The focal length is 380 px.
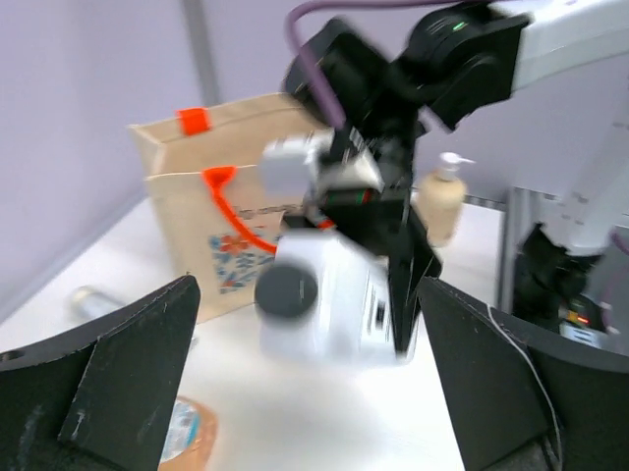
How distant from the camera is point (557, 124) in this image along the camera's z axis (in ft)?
2.324

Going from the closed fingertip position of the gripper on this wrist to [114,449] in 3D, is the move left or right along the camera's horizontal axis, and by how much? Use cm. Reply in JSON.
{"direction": "left", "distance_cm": 4.5}

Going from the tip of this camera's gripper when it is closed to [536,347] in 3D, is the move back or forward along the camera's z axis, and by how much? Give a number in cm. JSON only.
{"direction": "back", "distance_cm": 6.9}

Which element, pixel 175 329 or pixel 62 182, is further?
pixel 62 182

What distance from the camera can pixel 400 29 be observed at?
0.699 m

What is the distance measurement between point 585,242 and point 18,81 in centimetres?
79.8

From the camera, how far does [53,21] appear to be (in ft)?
1.871

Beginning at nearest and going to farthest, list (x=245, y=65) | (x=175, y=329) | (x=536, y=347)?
(x=536, y=347), (x=175, y=329), (x=245, y=65)

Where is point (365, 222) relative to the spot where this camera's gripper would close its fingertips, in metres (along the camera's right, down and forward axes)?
(0.036, -0.031, 0.116)

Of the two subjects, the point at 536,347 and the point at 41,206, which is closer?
the point at 536,347

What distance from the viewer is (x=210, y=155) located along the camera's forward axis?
22.06 inches

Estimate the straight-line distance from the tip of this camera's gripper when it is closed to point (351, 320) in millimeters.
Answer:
98

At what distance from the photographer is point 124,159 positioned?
30.07 inches

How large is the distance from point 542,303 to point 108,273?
0.700m

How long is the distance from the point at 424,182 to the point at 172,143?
1.322 ft

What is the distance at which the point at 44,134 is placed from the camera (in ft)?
1.970

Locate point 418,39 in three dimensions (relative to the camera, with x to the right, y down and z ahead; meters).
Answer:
(0.079, -0.155, 0.295)

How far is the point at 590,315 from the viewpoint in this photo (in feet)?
1.921

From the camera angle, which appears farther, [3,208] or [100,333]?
[3,208]

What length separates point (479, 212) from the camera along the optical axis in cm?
77.2

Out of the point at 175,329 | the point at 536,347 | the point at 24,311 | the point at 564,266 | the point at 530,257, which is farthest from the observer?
the point at 24,311

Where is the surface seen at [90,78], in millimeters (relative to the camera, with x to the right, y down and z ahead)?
(-386, -275, 650)

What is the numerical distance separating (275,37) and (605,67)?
604mm

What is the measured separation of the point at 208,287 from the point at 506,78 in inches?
17.80

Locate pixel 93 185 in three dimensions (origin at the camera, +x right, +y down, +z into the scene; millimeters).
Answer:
(-416, -100, 711)

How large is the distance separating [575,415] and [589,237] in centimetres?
49.2

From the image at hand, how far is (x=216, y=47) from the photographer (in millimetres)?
859
